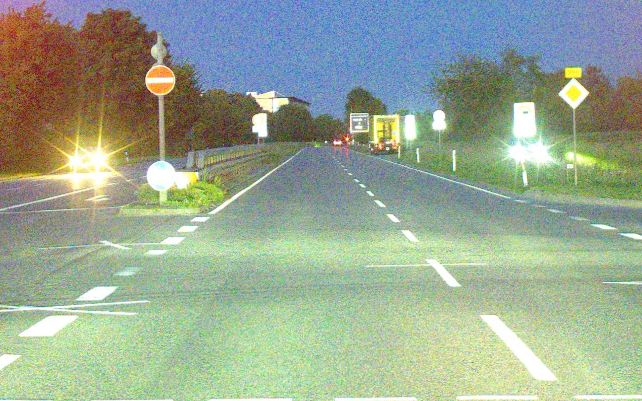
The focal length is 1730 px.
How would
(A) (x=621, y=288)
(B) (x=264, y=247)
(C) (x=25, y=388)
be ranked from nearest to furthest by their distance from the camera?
(C) (x=25, y=388) < (A) (x=621, y=288) < (B) (x=264, y=247)

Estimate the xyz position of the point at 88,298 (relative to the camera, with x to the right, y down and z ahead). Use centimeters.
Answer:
(-222, 94, 1656)

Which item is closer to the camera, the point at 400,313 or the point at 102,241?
the point at 400,313

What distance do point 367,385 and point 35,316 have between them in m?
5.10

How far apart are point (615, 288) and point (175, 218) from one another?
582 inches

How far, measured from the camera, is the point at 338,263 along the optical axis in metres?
21.3

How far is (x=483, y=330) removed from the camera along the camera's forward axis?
13769 mm

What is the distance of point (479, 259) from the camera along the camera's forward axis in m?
21.7

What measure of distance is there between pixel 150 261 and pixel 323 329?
801 centimetres

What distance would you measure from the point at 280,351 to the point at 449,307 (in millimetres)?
3619

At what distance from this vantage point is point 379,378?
1115cm

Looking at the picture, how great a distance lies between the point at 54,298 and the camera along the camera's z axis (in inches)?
652

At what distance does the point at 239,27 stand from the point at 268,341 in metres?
22.7

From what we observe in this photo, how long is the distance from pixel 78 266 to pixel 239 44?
573 inches

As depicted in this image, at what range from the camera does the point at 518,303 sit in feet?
52.7

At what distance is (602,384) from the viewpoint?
35.4 feet

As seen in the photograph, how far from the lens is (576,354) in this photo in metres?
12.3

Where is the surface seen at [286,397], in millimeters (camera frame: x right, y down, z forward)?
(-201, 1158, 10232)

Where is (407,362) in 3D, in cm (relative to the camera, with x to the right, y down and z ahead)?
(59, 110, 1185)

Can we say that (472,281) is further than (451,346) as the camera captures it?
Yes

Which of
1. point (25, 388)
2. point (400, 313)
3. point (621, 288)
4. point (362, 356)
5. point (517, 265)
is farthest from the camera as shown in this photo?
point (517, 265)

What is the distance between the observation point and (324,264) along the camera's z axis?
68.4ft

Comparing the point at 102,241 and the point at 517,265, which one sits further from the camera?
the point at 102,241
